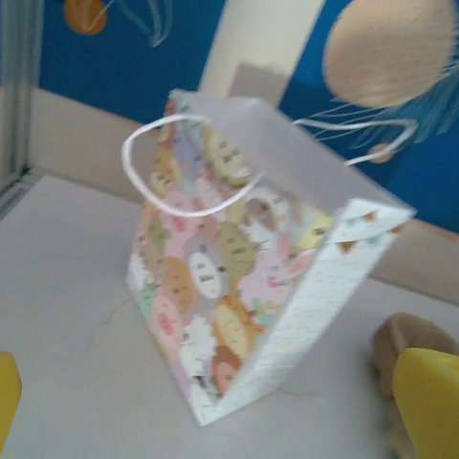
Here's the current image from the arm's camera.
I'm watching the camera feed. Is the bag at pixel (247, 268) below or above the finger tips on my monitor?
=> above
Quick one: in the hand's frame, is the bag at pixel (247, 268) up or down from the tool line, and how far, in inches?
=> down 3.5 inches
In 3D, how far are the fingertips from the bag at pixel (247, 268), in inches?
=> approximately 8.5 inches
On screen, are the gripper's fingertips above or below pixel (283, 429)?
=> above
